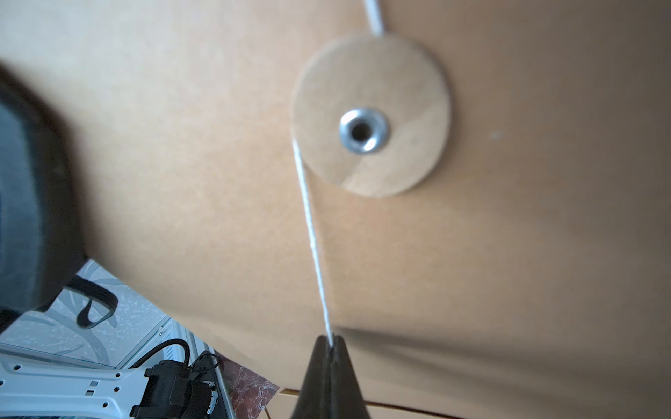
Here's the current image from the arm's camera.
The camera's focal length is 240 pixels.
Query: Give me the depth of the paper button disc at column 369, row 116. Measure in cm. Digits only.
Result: 3.8
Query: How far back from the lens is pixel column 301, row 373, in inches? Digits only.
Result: 6.0
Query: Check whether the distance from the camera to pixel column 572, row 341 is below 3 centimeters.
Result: No
